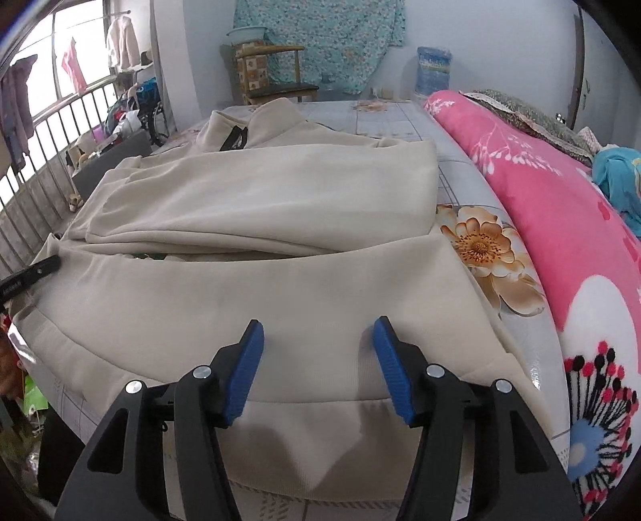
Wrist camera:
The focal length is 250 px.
Euclidean distance the spot at <288, 61> to the spot at <466, 335> (centimeters) = 215.0
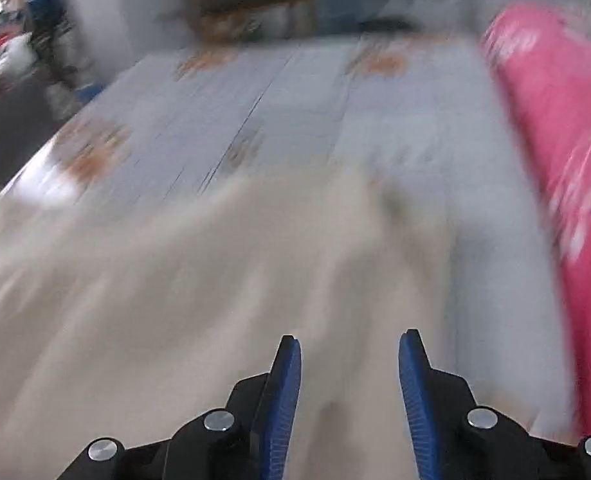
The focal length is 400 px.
Euclidean distance the spot at <155, 259> to the spot at <115, 50> (centimeters) = 176.2
